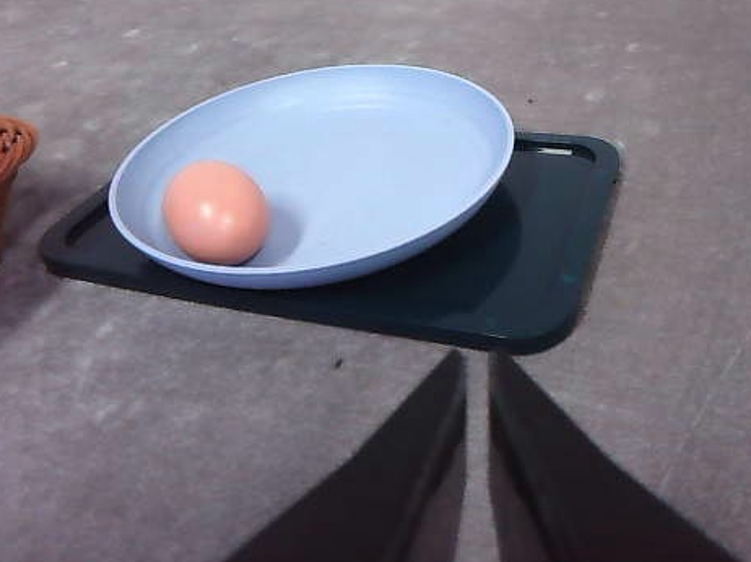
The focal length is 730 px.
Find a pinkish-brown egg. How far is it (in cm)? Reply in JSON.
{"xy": [217, 208], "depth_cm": 31.7}
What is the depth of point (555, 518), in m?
0.073
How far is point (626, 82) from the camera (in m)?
0.488
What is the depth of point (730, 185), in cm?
37.6
